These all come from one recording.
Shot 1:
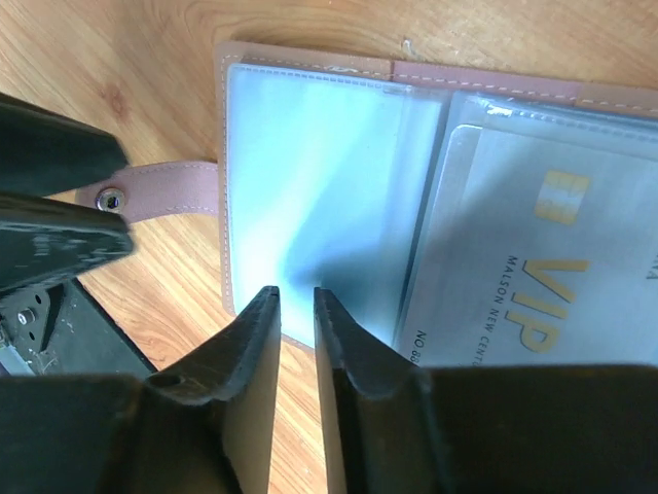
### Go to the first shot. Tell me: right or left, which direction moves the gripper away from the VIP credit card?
Left.

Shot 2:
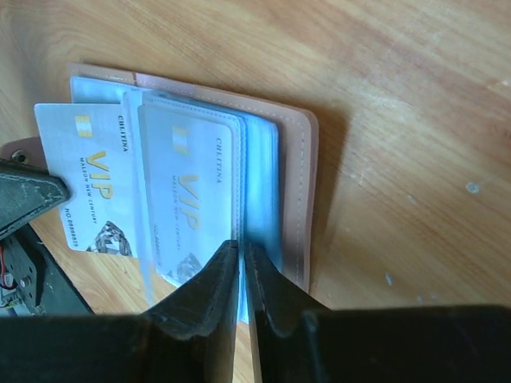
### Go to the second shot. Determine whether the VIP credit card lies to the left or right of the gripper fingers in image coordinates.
Left.

